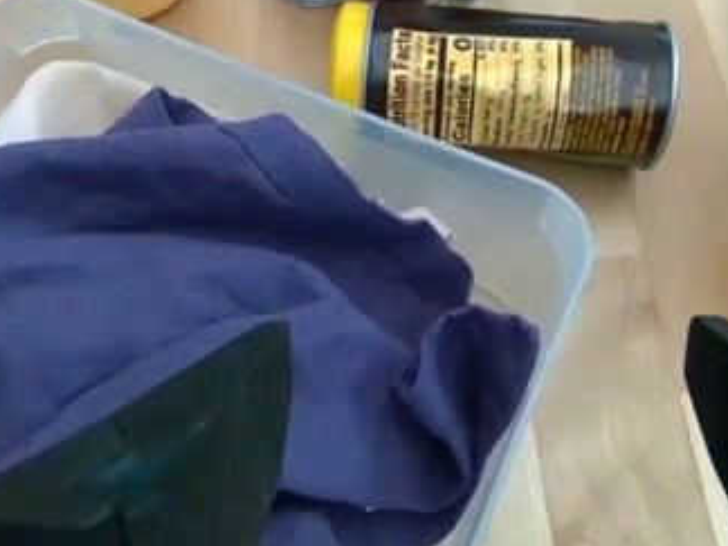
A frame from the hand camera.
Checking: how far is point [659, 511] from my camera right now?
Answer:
215 mm
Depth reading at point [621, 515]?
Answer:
216 mm
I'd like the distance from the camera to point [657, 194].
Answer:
253 mm
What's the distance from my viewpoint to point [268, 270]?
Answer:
181 mm
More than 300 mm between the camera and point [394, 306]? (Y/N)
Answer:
N
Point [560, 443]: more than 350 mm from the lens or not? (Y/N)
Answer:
N
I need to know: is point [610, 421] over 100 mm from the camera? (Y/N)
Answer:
Y
